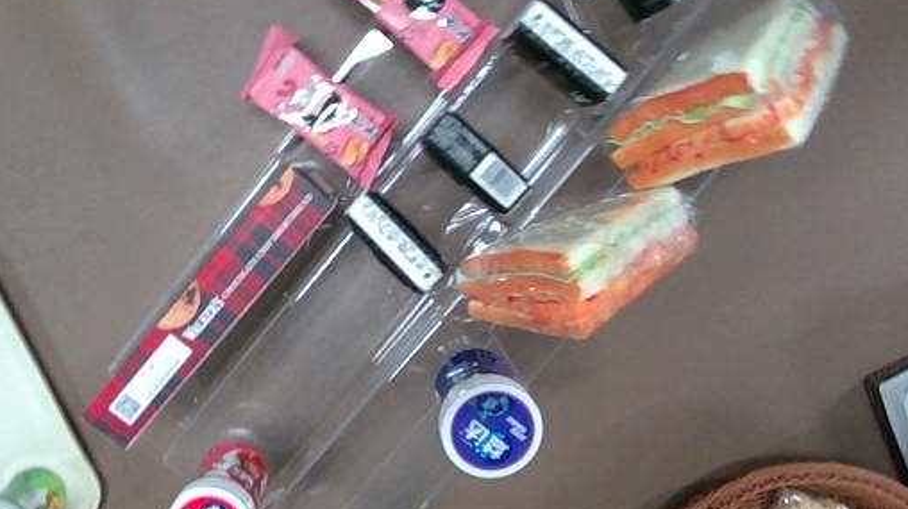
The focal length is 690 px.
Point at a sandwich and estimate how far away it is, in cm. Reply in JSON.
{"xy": [744, 95], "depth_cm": 32.9}
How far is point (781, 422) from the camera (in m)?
0.62
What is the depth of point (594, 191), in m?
0.43
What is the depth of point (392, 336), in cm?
57.9
